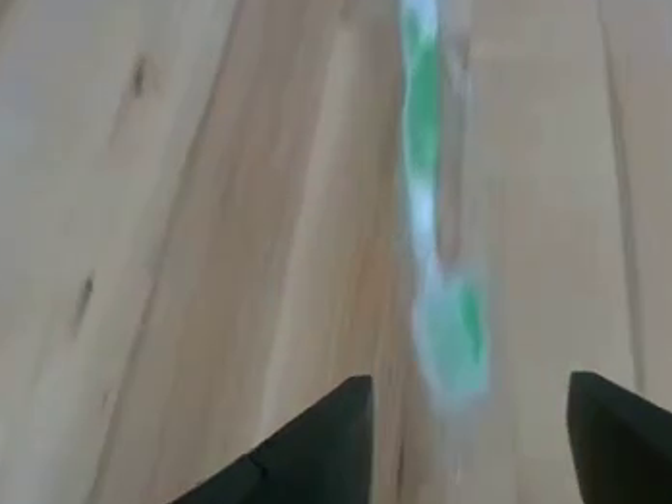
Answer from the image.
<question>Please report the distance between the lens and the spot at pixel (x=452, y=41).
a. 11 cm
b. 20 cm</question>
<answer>b</answer>
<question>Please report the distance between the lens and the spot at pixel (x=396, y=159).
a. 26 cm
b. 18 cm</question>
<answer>b</answer>
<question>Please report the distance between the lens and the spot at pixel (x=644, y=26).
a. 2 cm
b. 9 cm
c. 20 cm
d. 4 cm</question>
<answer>c</answer>
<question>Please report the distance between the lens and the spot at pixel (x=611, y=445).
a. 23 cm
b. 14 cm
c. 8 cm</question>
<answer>c</answer>
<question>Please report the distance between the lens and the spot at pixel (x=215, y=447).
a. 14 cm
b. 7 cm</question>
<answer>a</answer>
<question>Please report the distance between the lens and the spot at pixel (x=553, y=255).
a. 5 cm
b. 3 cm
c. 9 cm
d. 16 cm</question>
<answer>d</answer>
